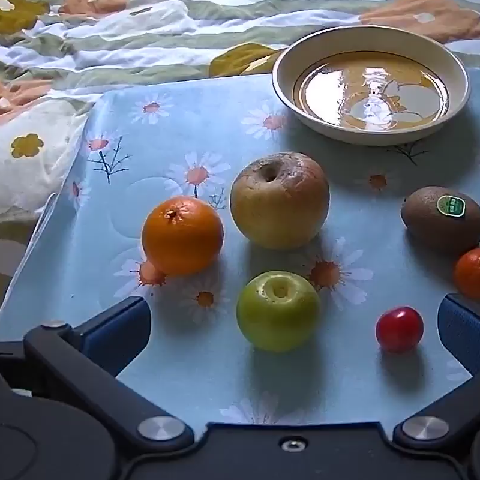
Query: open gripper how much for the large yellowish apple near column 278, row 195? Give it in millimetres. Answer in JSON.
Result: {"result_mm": 69}
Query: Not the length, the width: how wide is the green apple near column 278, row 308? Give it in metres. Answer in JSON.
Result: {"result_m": 0.051}
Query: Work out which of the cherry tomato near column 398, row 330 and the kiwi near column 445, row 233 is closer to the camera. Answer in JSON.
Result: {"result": "cherry tomato"}
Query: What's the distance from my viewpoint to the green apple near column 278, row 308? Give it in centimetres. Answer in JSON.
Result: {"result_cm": 25.8}
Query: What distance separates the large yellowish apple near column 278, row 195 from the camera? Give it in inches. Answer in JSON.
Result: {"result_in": 11.8}
